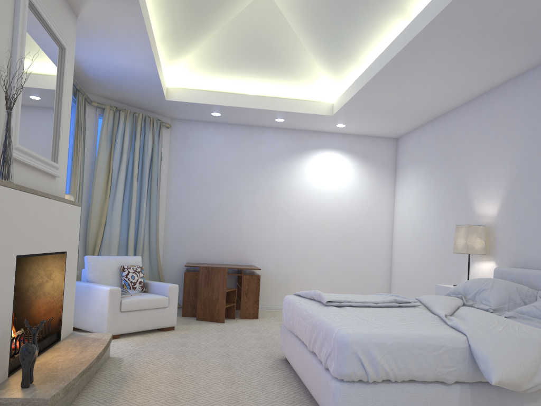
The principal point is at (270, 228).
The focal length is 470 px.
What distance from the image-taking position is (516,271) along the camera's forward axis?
3.74m

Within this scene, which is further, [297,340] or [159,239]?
[159,239]

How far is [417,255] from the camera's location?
5.86 metres

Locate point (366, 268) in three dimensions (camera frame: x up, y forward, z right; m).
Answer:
(-0.56, 6.57, 1.35)

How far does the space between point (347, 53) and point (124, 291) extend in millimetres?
3190

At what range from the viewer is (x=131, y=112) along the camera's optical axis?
5.65 metres

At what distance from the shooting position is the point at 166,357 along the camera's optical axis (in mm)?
3564

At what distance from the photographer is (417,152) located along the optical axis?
601cm

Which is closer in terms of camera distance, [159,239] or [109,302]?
[109,302]

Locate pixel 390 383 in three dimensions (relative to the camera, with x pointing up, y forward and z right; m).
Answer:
(-0.74, 2.25, 0.57)

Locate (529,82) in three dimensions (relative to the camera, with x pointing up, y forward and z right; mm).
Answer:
(1231, 3963, 2195)

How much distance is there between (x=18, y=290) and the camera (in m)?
3.15

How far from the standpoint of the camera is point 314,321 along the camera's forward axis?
2.68 m

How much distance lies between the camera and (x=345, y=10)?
4139mm

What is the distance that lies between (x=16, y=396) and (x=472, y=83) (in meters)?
4.33

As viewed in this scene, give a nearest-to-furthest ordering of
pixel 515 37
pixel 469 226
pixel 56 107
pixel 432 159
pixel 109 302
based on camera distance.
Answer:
pixel 56 107, pixel 515 37, pixel 109 302, pixel 469 226, pixel 432 159

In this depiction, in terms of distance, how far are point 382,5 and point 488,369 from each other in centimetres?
296

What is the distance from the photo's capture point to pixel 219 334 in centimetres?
456

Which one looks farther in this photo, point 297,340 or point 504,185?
point 504,185

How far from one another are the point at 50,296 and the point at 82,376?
880 mm

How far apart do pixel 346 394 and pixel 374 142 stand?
498 cm

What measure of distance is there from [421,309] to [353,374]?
3.34 ft

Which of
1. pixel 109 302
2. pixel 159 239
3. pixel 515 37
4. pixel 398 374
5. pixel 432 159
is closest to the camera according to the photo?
pixel 398 374
